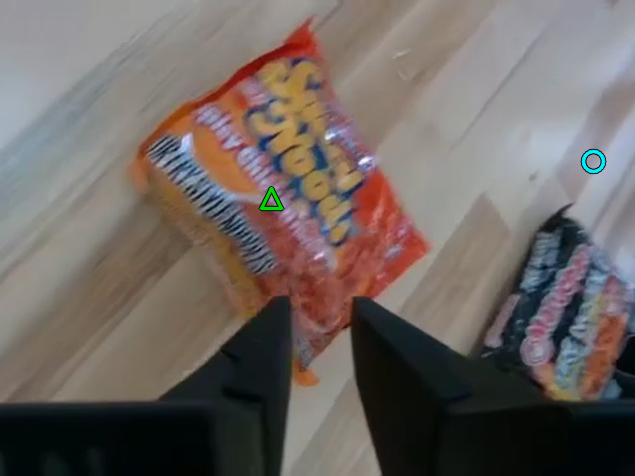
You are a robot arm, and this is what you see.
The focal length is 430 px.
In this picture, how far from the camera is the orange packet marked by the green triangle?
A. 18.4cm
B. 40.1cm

A

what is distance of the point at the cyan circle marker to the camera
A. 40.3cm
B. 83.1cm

A

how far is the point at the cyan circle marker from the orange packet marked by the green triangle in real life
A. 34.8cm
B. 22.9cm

A

